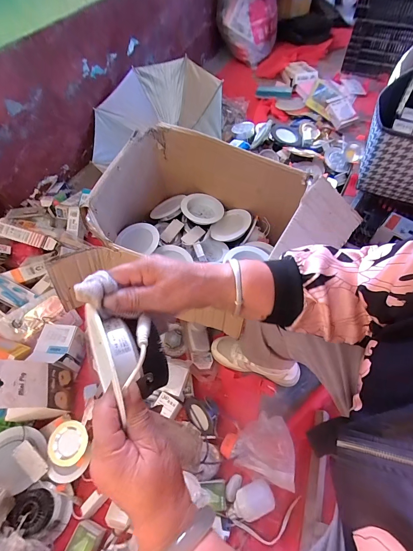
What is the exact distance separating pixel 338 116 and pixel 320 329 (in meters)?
1.454

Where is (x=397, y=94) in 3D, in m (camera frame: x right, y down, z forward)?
(0.493, -0.467, 0.742)

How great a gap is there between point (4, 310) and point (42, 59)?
36.87 inches

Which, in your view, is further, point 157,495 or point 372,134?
point 372,134

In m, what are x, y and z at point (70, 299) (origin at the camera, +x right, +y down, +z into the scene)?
(-0.313, 0.056, 0.662)

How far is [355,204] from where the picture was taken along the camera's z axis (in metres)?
0.746

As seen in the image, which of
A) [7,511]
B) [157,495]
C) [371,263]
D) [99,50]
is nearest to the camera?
[157,495]

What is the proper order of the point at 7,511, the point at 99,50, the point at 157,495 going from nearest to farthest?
the point at 157,495, the point at 7,511, the point at 99,50

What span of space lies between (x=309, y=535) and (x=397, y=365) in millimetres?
554

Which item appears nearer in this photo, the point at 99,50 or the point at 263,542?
the point at 263,542

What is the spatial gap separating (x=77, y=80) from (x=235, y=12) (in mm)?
1560

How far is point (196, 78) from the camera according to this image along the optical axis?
1267 mm

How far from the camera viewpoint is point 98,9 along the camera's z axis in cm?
118.0

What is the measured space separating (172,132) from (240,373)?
2.299 feet

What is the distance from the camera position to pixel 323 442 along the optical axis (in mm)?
344

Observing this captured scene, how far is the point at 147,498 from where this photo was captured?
21.9 centimetres

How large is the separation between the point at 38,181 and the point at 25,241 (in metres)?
0.370

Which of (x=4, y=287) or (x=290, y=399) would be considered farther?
(x=4, y=287)

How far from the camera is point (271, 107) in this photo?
1.556 meters

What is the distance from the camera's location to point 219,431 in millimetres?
714

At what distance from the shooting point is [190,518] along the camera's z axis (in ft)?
0.766

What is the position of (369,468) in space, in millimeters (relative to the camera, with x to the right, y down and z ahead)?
(125, 149, 221)

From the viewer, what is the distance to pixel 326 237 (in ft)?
2.107
